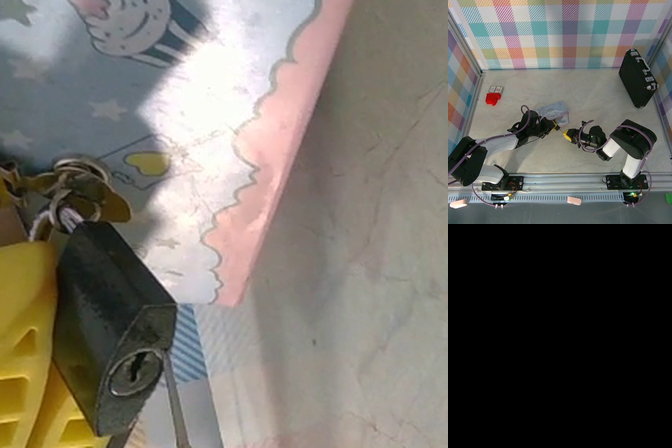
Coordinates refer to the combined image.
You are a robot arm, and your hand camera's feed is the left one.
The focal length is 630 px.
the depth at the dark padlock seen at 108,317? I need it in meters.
0.110 m.
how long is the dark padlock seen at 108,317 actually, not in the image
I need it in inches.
1.6 in.
